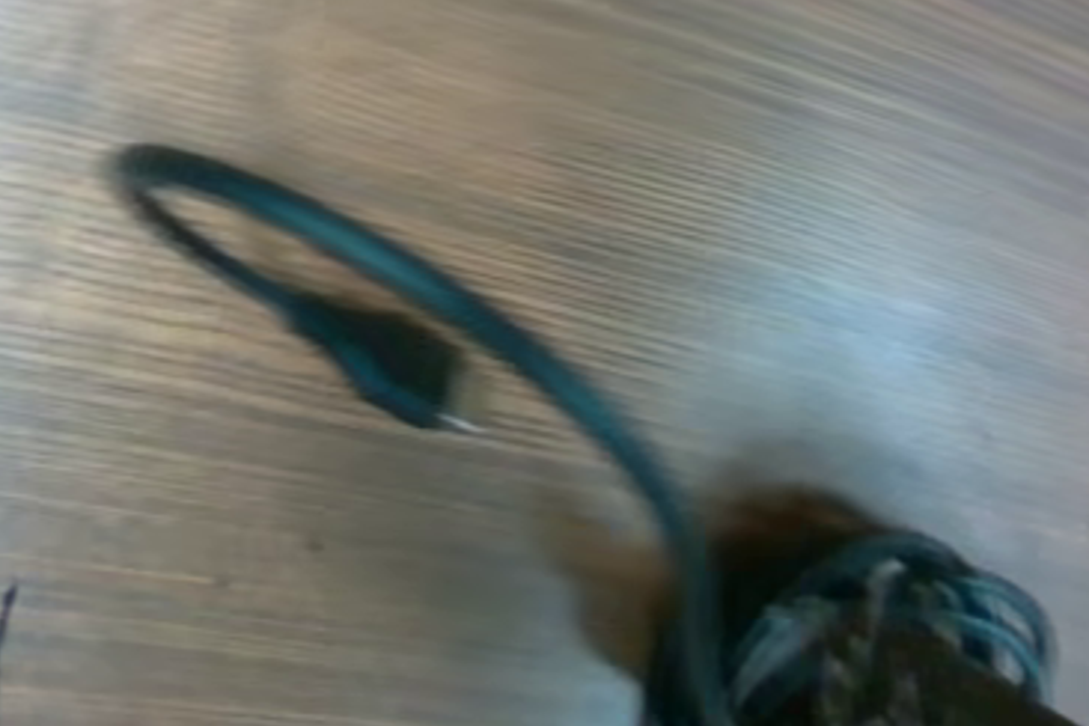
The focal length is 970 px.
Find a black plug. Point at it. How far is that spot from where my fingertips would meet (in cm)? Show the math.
Where the fingertips would meet: pixel (411, 642), depth ≈ 9.5 cm
Black plug: pixel (403, 361), depth ≈ 23.0 cm
Forward = object depth − fingertip depth = 23.0 − 9.5 = 13.5 cm
Right of the fingertips ≈ -0.3 cm
Down from the fingertips ≈ -1.9 cm
Total distance = √(forward² + right² + down²) = √(13.5² + (-0.3)² + (-1.9)²) = 13.6 cm
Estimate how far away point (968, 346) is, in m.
0.27
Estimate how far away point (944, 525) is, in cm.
28.0
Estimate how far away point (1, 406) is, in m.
0.21
